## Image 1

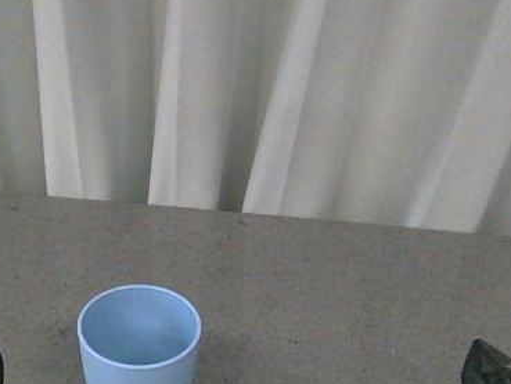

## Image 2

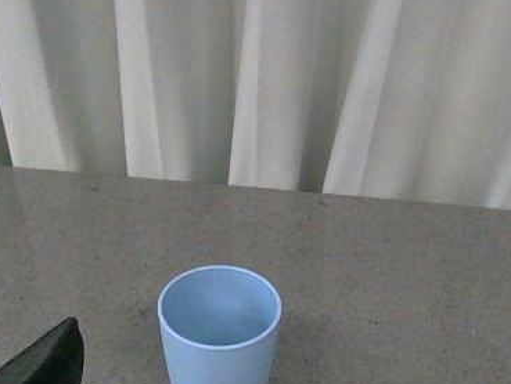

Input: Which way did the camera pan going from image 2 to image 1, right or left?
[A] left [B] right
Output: [B] right
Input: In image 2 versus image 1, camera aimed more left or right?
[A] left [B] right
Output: [A] left
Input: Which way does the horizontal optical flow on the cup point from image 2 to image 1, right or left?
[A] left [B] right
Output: [A] left
